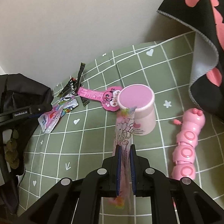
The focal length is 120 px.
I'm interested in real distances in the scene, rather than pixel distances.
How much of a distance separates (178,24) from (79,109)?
30.2 centimetres

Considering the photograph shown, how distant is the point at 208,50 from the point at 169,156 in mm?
154

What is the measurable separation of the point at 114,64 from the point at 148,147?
7.02 inches

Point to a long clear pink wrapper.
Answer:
(124,128)

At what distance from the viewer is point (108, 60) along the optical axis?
9.70 inches

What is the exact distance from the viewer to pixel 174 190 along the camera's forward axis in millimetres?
55

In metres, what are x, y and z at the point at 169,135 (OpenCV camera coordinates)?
(0.088, 0.036, 0.165)

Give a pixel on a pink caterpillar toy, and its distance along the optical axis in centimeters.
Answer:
(187,141), 12.9 centimeters

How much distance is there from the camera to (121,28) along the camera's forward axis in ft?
0.70

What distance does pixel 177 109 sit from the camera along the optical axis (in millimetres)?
176

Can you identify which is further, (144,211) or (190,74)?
(190,74)

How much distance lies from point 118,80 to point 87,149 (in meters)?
0.14

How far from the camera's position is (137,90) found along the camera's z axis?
0.15m

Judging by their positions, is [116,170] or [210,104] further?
[210,104]

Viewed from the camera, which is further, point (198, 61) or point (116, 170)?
point (198, 61)

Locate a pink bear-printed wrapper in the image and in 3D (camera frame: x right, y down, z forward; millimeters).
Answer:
[103, 98], at (-16, -27, 230)

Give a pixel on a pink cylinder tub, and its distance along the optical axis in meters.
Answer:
(140,107), 0.136 meters

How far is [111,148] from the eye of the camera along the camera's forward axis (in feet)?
0.60

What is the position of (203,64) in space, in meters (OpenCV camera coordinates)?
(0.110, -0.062, 0.105)

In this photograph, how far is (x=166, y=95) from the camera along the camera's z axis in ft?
0.60

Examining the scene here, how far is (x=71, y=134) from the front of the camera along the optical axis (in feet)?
0.74
